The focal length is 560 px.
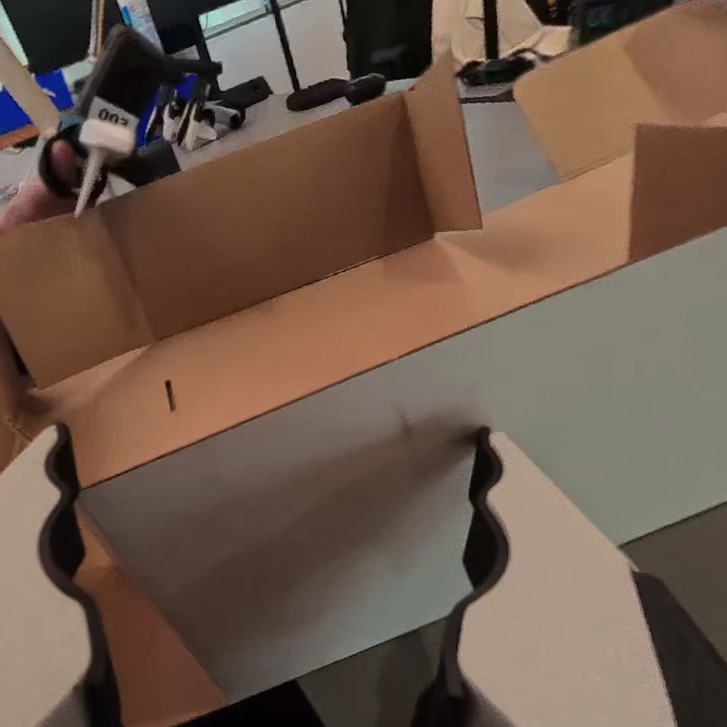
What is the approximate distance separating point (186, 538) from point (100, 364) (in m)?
0.32

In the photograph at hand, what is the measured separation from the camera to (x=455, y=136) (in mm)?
399

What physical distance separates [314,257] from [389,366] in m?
0.32

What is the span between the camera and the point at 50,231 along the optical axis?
1.231 feet

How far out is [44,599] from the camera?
0.07 metres

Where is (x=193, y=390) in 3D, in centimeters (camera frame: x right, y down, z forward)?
(-11.0, 1.9, 34.5)

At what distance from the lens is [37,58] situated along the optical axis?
131.35 inches

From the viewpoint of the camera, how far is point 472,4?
206.1cm

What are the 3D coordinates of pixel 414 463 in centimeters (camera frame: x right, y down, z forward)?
(1.2, 2.8, 15.2)

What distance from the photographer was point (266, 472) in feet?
0.45

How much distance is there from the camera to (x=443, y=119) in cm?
40.6

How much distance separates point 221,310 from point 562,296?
0.33 m

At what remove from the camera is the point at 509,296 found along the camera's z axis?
0.35 m

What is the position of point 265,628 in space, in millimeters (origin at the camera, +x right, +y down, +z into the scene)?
(-31, 82, 158)

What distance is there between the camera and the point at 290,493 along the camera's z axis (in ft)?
0.46
